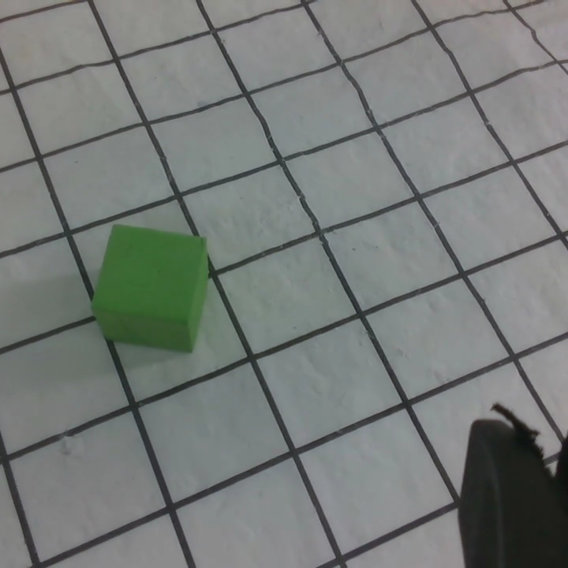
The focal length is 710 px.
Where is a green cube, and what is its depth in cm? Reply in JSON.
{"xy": [151, 282], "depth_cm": 25.3}
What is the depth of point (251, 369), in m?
0.277
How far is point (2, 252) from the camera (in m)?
0.292
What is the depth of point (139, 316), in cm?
25.2
